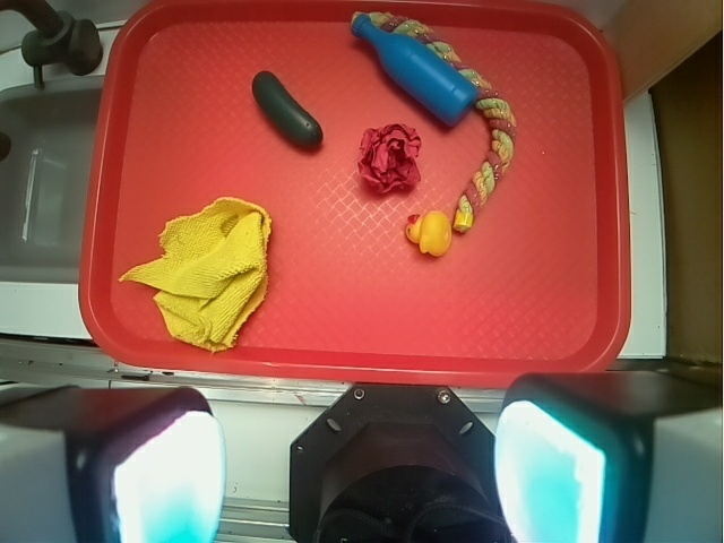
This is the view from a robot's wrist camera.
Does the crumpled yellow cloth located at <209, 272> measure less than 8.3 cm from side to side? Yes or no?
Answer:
no
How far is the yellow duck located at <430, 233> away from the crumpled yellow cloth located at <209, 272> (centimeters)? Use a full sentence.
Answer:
As the crow flies, the yellow duck located at <430, 233> to the crumpled yellow cloth located at <209, 272> is 15.5 cm.
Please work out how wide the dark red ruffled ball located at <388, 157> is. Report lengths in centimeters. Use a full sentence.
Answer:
A gripper closing on the dark red ruffled ball located at <388, 157> needs an opening of about 4.0 cm.
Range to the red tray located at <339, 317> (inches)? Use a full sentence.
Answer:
From where the picture was taken, the red tray located at <339, 317> is about 11.0 in away.
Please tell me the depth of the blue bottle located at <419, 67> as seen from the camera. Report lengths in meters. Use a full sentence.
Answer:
In this image, the depth of the blue bottle located at <419, 67> is roughly 0.262 m.
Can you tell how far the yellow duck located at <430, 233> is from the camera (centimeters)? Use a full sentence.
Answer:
The yellow duck located at <430, 233> is at a depth of 25.7 cm.
